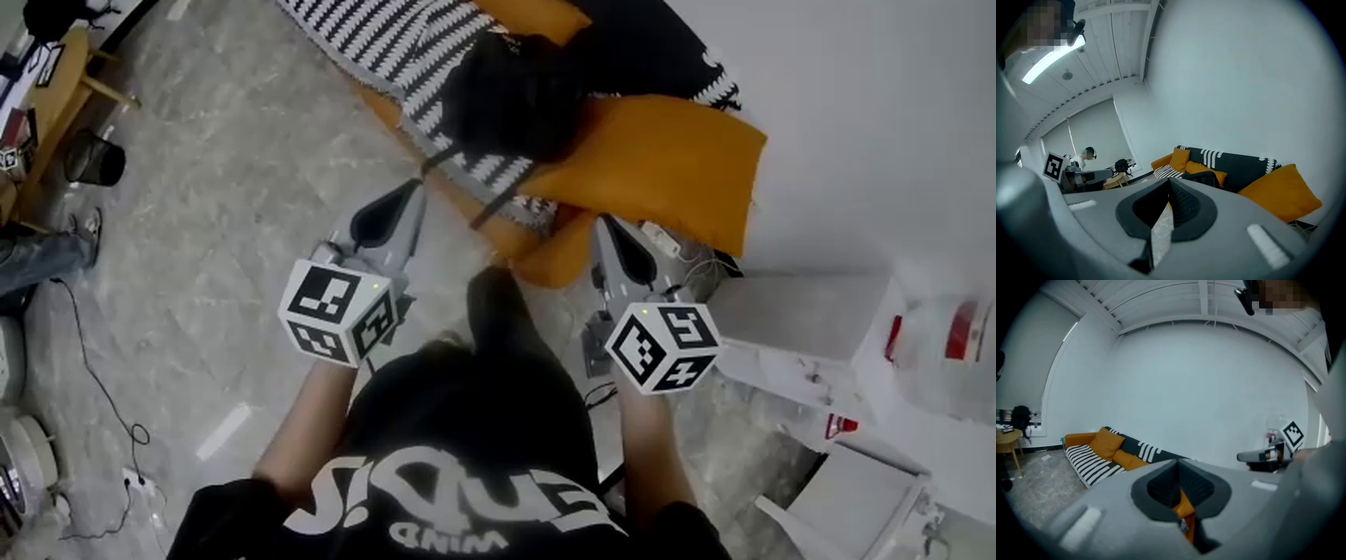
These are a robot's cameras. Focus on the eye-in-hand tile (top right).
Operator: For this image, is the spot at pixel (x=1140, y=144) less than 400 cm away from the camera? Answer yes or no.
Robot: yes
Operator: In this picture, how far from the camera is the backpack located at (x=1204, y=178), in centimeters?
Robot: 35.5 cm
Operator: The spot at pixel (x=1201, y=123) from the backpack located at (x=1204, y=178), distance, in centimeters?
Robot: 70.1 cm
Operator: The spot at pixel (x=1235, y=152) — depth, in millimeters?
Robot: 608 mm
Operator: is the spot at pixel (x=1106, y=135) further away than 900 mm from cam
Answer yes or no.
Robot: yes
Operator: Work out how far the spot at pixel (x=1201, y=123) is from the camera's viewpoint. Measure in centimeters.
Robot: 91.8 cm
